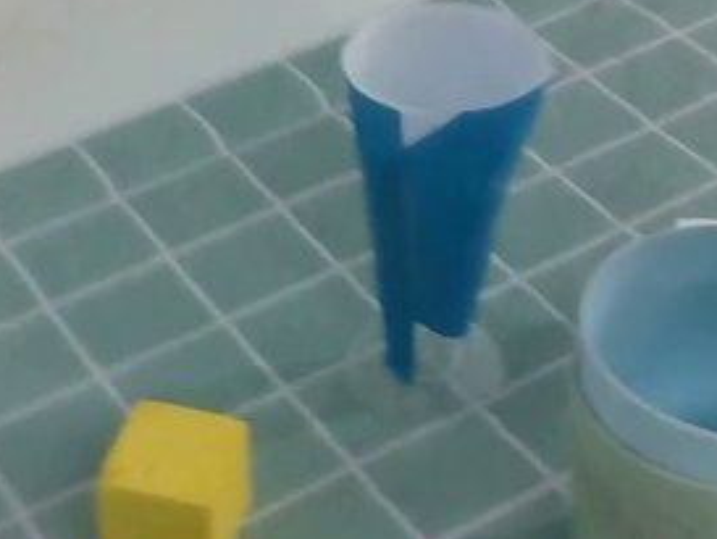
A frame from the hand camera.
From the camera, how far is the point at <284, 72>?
~68.9 cm
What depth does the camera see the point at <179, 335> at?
~56.4 cm
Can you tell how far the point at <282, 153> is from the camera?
~64.6 cm
